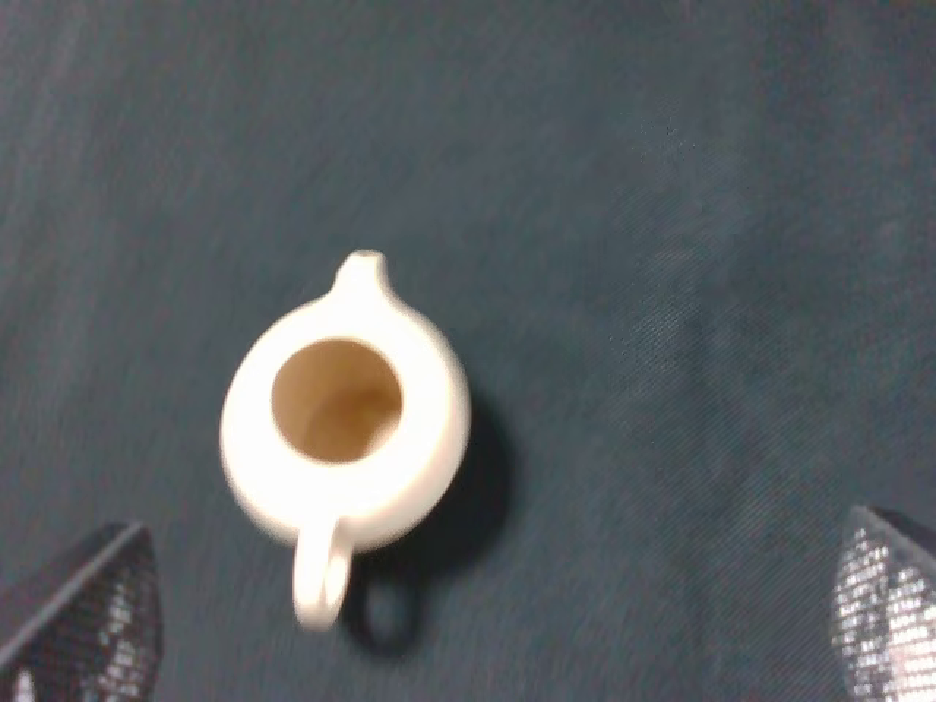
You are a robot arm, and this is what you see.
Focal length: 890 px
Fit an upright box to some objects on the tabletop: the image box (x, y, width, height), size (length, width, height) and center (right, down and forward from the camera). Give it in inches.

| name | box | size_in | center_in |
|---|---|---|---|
| white ceramic teapot | [219, 250, 252, 379] | [3.8, 3.3, 2.3] | [-1.7, 1.3, 12.7] |

